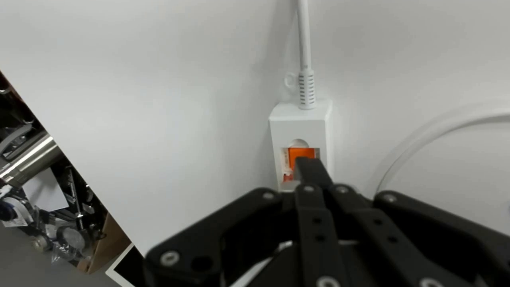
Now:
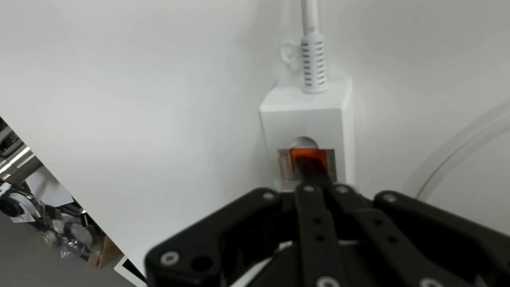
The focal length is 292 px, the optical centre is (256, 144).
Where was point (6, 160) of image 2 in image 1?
[10, 163]
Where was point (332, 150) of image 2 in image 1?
[318, 149]
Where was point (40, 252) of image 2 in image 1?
[29, 257]
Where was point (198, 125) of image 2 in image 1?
[215, 131]
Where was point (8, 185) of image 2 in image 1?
[9, 187]
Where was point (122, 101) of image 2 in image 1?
[154, 111]
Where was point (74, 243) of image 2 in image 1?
[65, 248]
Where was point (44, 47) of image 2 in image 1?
[93, 66]
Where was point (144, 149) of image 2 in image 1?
[168, 150]
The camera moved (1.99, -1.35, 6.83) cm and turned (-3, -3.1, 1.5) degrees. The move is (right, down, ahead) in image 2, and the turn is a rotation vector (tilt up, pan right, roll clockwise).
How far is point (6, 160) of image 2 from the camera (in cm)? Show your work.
In image 1: (10, 163)
Lens distortion: small
With the camera's turn undone = (10, 163) rotated by (3, 3.1, -1.5) degrees = (37, 153)
Parallax in x = 37 - 6 = 31 px
Pixels from centre = 37 - 256 = -219 px
Depth = (focal length × move right - pixels from centre × move ahead) / parallax = (292 × 1.99 - (-219) × 6.83) / 31 = (581.08 - (-1495.77)) / 31 = 2076.85 / 31 = 67.0 cm
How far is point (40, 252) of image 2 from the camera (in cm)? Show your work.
In image 1: (29, 257)
Lens distortion: small
With the camera's turn undone = (29, 257) rotated by (3, 3.1, -1.5) degrees = (60, 241)
Parallax in x = 60 - 40 = 20 px
Pixels from centre = 60 - 256 = -196 px
Depth = (focal length × move right - pixels from centre × move ahead) / parallax = (292 × 1.99 - (-196) × 6.83) / 20 = (581.08 - (-1338.68)) / 20 = 1919.76 / 20 = 96.0 cm
